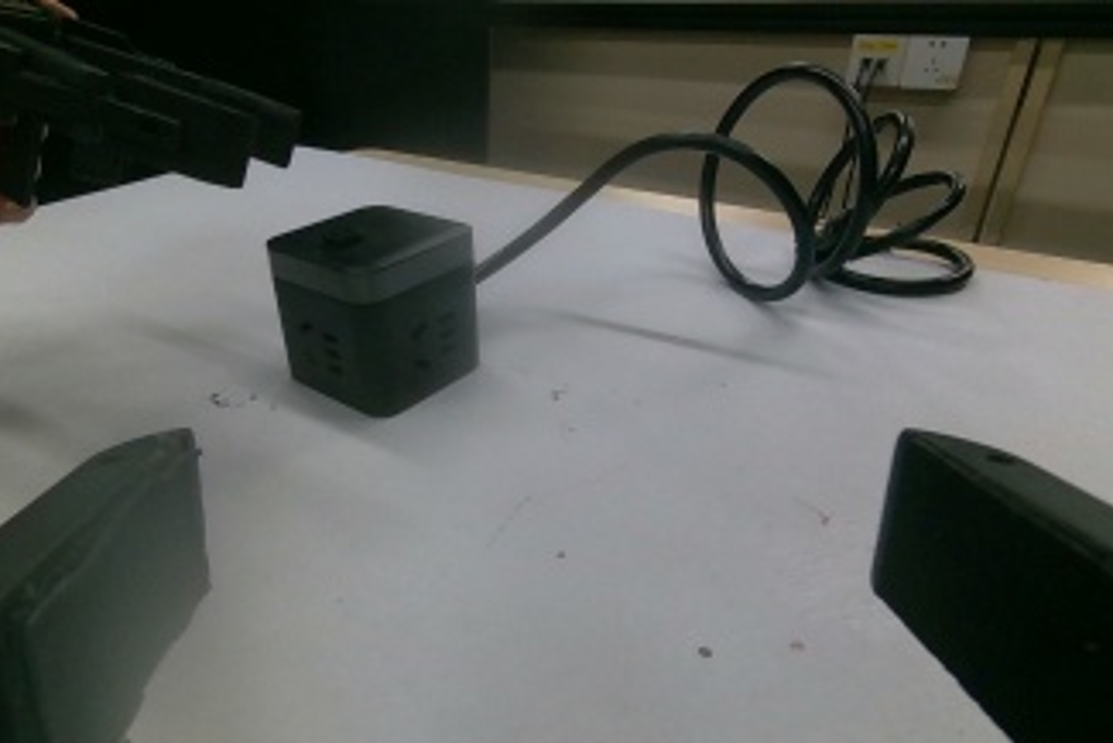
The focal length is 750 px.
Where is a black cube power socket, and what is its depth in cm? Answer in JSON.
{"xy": [374, 265], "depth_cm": 24.2}
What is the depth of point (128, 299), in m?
0.379
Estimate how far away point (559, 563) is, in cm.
20.2
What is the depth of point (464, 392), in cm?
28.2
